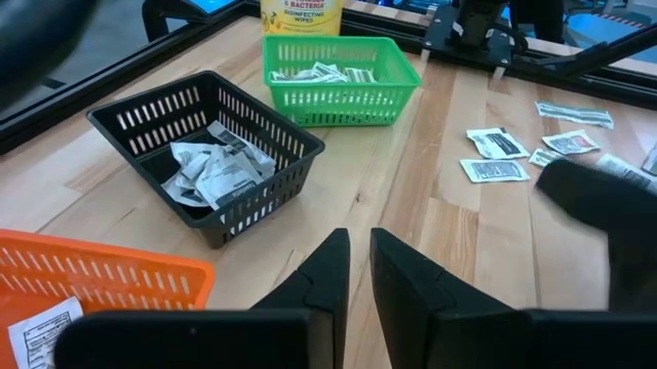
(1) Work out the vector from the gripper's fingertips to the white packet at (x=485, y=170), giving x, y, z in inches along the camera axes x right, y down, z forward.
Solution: 5.6, -1.4, 8.6
